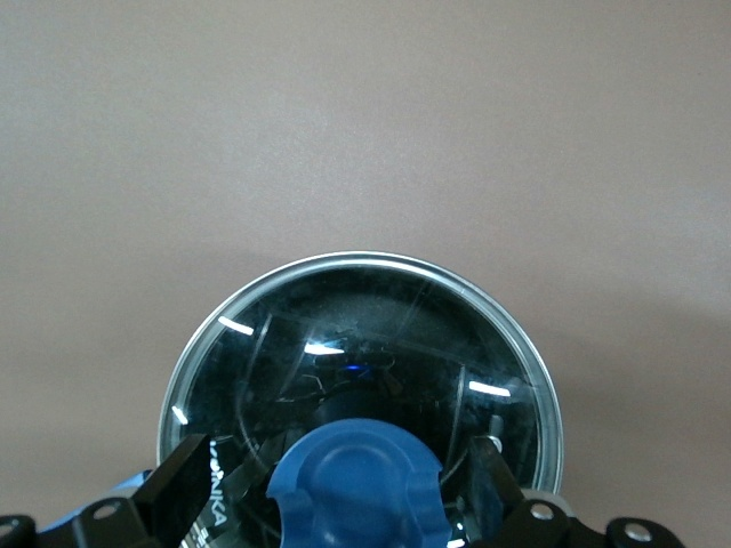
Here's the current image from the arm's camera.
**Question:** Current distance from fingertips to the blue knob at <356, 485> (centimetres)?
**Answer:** 2.5 cm.

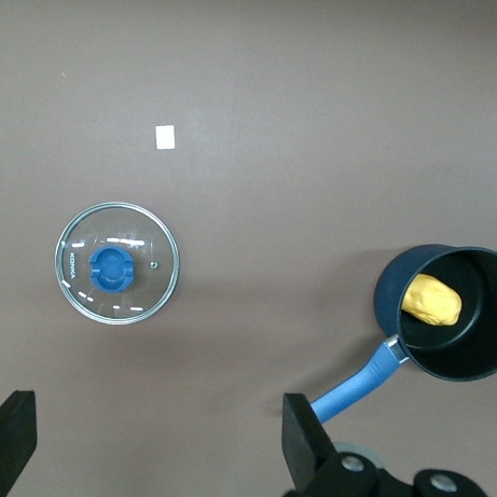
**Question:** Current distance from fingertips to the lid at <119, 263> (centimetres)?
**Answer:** 37.8 cm.

